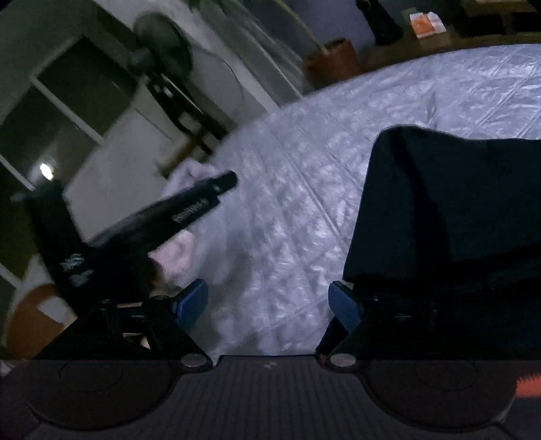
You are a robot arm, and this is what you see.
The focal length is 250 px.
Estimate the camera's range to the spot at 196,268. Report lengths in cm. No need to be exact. around 37 centimetres
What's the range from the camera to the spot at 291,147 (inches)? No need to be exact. around 17 inches
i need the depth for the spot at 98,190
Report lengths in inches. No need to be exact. around 63 inches
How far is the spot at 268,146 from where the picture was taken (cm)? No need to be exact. around 51 centimetres
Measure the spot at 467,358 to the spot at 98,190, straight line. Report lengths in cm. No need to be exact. around 210 centimetres
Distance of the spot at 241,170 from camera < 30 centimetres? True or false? false
